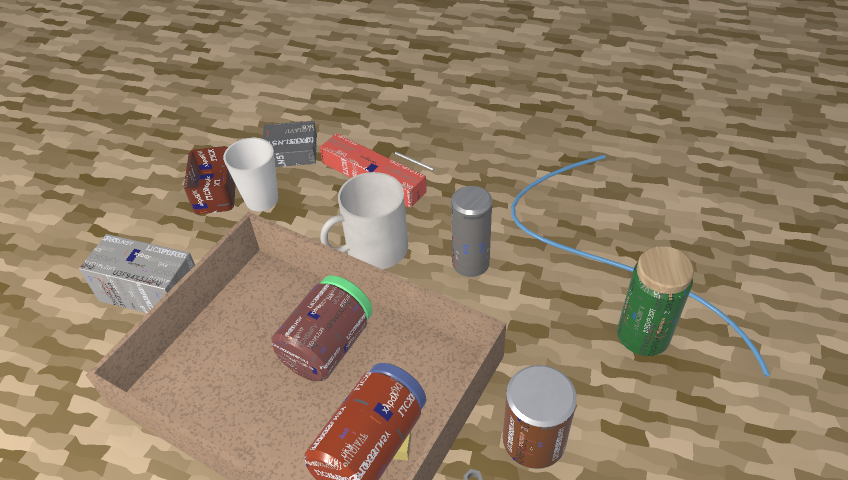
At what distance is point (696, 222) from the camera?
41.89 inches

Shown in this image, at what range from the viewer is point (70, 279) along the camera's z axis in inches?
40.93

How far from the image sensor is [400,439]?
0.783m

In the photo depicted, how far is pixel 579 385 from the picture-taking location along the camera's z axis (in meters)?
0.892

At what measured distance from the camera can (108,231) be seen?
3.609ft

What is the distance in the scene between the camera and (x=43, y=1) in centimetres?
156.8

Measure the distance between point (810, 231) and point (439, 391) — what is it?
59.7cm

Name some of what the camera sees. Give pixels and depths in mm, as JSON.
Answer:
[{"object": "box", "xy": [292, 142], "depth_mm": 1175}, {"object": "cup", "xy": [256, 179], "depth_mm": 1056}]

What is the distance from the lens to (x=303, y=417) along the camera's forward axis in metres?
0.875

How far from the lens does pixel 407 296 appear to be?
3.057 feet

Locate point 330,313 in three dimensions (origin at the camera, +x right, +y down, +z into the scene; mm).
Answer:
(-114, 89, 876)

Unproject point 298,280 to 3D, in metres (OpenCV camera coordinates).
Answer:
(-0.177, 0.057, 1.018)

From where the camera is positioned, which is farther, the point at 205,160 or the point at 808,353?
the point at 205,160

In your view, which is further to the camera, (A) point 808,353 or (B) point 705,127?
(B) point 705,127

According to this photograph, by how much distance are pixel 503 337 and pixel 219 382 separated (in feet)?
1.192

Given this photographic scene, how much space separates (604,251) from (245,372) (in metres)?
0.524

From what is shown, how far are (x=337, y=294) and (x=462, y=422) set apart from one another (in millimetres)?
217

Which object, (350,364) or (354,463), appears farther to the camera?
(350,364)
